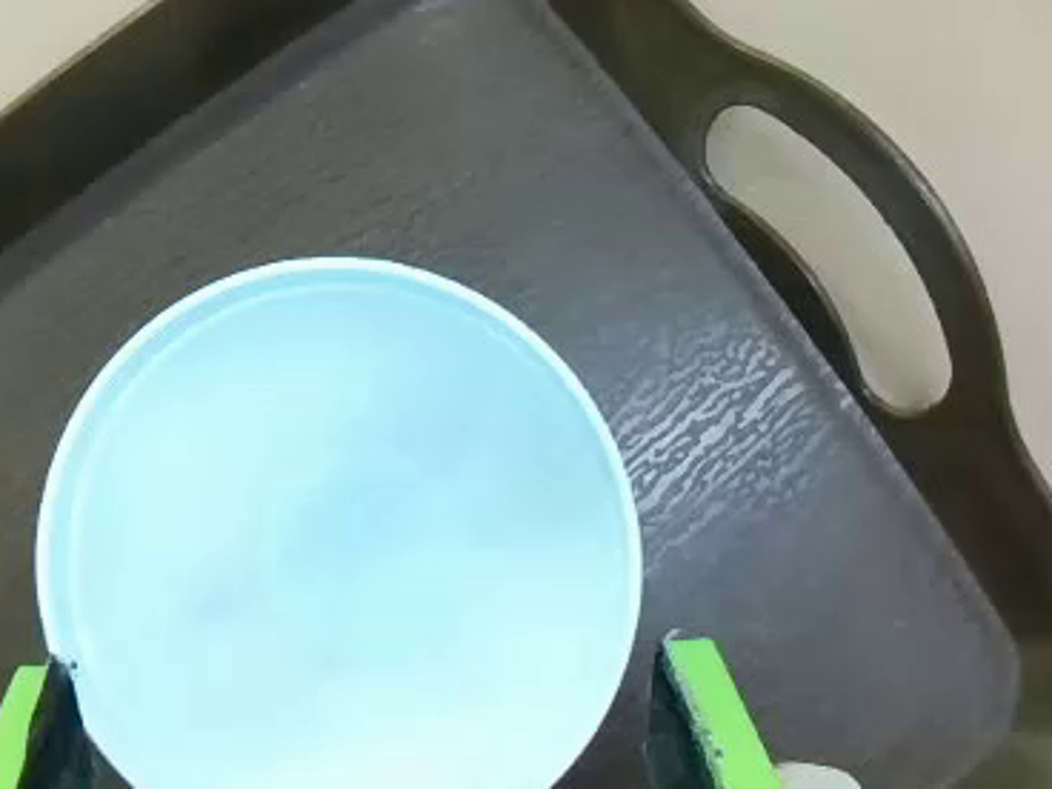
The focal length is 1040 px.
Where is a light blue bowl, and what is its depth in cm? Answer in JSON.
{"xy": [335, 544], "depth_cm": 18.5}
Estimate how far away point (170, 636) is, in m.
0.184
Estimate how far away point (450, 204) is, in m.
0.247
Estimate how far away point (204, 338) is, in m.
0.192
